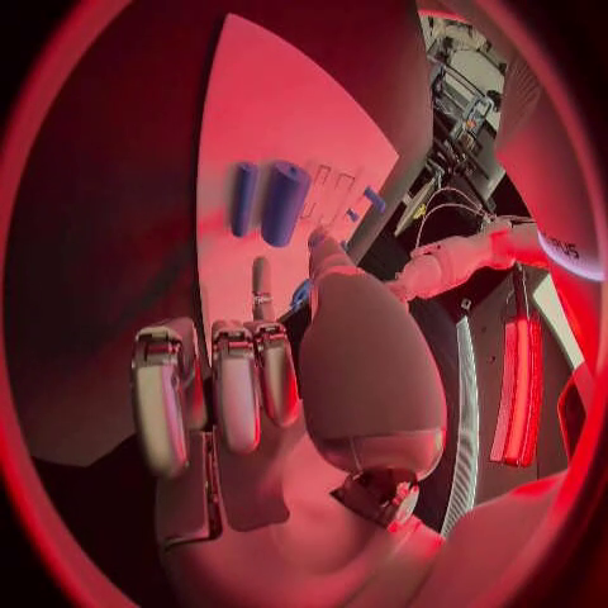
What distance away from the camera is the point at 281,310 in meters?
0.416

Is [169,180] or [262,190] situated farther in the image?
[262,190]

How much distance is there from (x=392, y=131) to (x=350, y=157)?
0.374 ft

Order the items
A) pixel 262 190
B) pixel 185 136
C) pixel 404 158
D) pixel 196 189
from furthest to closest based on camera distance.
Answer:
pixel 404 158, pixel 262 190, pixel 196 189, pixel 185 136

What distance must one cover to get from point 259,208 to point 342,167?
126mm

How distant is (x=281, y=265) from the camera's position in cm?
25.8

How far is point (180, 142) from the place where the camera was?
0.219 feet

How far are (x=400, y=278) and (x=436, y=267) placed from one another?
0.099 m

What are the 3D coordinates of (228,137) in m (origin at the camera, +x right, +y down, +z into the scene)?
(-0.047, -0.086, 0.084)

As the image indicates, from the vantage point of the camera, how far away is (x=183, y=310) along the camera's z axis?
0.532ft

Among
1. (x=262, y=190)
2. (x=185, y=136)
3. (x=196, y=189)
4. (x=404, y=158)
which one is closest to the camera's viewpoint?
(x=185, y=136)

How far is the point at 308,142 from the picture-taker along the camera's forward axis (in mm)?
132

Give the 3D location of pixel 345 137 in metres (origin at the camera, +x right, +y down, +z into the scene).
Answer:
(0.051, -0.151, 0.155)

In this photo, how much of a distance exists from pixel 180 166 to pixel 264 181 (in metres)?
0.072

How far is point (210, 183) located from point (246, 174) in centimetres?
2.6

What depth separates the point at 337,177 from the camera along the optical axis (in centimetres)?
17.3

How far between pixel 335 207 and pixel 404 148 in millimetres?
264

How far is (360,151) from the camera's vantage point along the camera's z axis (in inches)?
7.55

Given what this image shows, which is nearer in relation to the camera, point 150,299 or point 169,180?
point 169,180

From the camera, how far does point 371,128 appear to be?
169 mm

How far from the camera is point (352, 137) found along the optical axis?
16.3 centimetres

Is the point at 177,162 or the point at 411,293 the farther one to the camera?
the point at 411,293

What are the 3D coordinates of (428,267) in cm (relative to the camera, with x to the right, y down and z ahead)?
(31.4, -6.9, 34.5)
